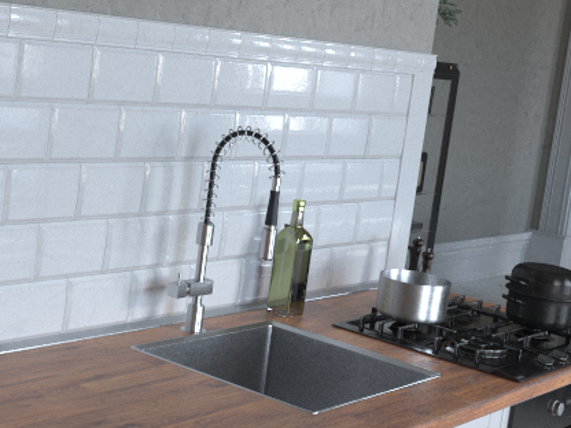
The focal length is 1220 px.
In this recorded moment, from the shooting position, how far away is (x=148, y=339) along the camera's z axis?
8.41ft

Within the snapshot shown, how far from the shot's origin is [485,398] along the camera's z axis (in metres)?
2.46

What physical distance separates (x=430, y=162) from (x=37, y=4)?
4268 mm

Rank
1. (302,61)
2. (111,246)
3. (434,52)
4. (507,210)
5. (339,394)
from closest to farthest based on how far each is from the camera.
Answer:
(111,246), (339,394), (302,61), (434,52), (507,210)

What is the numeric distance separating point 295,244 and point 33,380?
2.89ft

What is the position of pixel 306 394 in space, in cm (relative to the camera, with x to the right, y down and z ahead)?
(5, 41, 280)

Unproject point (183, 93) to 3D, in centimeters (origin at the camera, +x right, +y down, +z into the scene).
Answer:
(-22, -26, 264)

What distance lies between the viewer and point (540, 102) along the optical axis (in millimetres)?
8766

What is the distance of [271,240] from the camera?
8.33 ft

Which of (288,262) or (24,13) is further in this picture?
(288,262)

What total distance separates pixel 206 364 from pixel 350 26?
1.02 metres

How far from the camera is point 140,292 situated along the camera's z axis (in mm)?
2660

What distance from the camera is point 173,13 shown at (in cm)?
263

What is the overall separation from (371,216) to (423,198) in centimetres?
310

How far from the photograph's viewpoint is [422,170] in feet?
20.8

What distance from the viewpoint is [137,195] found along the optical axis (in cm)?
259

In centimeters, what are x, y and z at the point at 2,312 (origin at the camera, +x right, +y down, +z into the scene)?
(-55, 19, 235)

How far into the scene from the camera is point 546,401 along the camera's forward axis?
2755 millimetres

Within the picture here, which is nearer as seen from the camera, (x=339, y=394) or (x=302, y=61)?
(x=339, y=394)

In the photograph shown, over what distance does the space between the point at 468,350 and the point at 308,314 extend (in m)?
0.42

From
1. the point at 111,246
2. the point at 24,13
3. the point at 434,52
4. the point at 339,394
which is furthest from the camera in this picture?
the point at 434,52

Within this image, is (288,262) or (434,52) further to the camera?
(434,52)

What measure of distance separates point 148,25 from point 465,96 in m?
5.56
